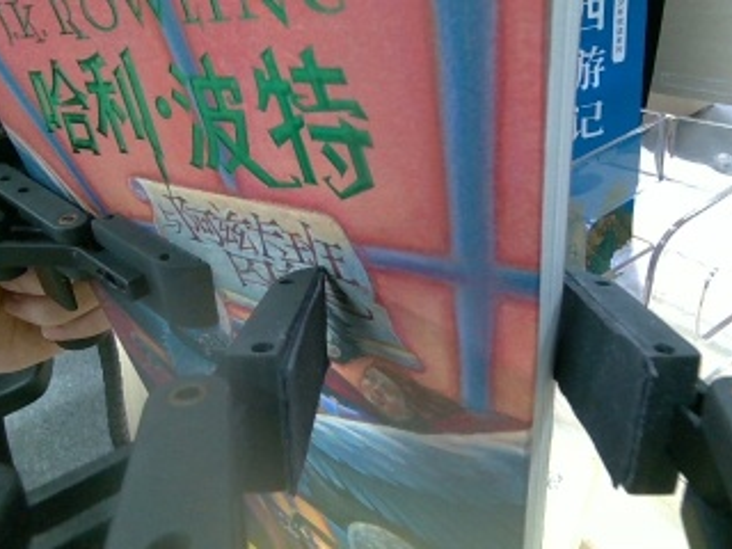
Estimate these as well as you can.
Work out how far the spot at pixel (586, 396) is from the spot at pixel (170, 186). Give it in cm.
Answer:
11.5
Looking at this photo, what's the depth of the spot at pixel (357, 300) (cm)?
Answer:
10.0
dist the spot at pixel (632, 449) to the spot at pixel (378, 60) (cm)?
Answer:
6.9
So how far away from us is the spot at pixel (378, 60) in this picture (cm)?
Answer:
7.2
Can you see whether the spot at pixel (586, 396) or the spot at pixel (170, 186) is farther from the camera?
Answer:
spot at pixel (170, 186)
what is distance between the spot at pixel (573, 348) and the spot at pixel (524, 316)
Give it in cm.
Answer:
1.5
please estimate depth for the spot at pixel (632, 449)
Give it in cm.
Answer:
7.2
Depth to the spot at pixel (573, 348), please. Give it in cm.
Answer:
8.6
